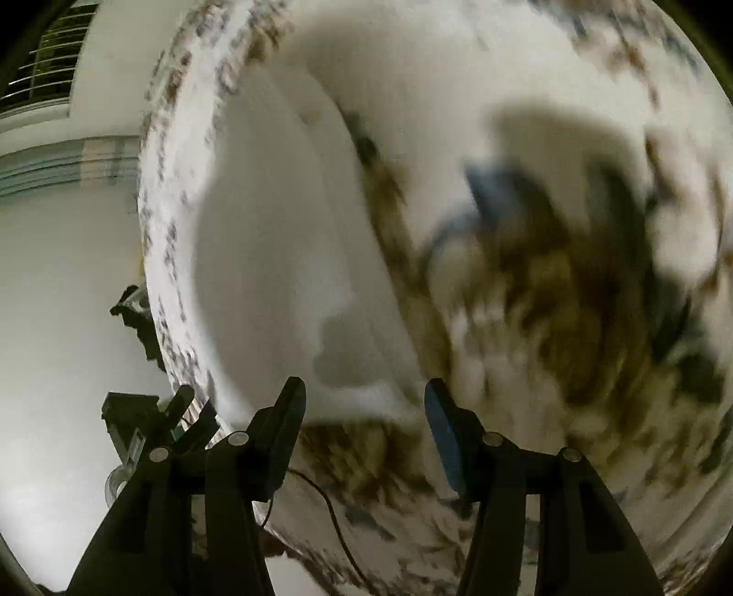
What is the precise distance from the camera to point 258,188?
22.2cm

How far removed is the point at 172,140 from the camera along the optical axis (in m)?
0.411

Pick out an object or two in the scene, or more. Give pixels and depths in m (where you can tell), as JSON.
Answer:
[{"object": "barred window", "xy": [46, 68]}, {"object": "garment", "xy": [284, 257], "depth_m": 0.213}]

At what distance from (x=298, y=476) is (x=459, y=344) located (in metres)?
0.254

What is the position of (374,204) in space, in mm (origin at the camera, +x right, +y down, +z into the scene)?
(5, -63, 158)

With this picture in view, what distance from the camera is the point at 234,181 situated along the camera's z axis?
24.8cm

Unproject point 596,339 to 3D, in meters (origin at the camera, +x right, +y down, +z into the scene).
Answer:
(0.107, 0.013, 0.098)

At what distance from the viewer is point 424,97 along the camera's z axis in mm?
122

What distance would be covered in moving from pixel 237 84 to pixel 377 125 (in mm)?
259

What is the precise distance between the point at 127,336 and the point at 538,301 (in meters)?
2.100

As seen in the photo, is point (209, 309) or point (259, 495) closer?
point (259, 495)

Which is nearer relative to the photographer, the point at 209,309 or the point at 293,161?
the point at 293,161

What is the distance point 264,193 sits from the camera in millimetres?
217

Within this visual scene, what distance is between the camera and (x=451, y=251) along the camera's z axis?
0.445ft

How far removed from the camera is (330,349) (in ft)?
0.653

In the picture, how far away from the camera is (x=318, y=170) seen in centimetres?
17.8

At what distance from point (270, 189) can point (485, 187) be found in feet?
0.564

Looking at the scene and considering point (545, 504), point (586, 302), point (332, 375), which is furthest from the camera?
point (332, 375)
